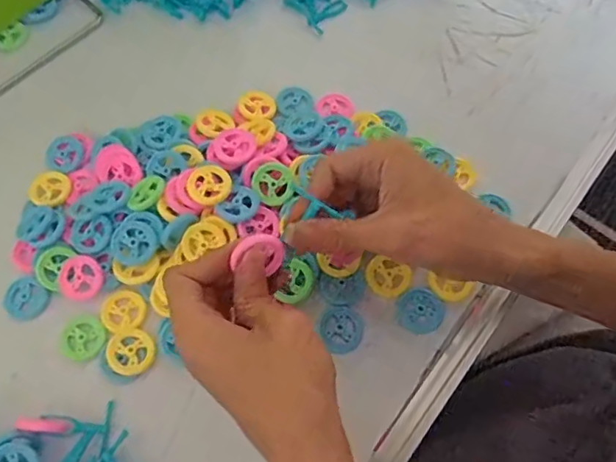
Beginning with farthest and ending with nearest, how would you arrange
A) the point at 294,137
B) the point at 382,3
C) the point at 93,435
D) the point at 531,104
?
the point at 382,3
the point at 531,104
the point at 294,137
the point at 93,435

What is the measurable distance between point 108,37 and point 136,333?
0.273 meters

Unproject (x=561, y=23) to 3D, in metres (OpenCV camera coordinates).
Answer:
(0.218, -0.179, 0.463)

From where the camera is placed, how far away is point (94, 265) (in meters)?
0.347

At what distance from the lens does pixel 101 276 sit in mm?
346

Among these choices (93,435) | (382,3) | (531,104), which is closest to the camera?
(93,435)

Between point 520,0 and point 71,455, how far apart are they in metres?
0.494

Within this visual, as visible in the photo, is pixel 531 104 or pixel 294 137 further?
pixel 531 104

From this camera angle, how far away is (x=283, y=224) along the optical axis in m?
0.361

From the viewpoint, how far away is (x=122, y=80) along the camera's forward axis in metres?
0.470

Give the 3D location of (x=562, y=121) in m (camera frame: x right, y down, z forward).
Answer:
(0.197, -0.085, 0.416)

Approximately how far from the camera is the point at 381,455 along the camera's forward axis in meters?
0.318

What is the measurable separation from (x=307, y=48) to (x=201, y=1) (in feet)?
0.345

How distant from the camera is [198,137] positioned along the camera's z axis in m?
0.386

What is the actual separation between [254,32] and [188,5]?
64mm

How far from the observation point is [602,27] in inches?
18.21

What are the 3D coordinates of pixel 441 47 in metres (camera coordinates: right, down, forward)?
(0.111, -0.154, 0.446)

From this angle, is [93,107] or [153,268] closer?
[153,268]

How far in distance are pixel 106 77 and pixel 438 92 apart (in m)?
0.292

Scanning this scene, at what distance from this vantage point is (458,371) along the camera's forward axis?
13.32 inches

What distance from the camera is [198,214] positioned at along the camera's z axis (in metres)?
0.354
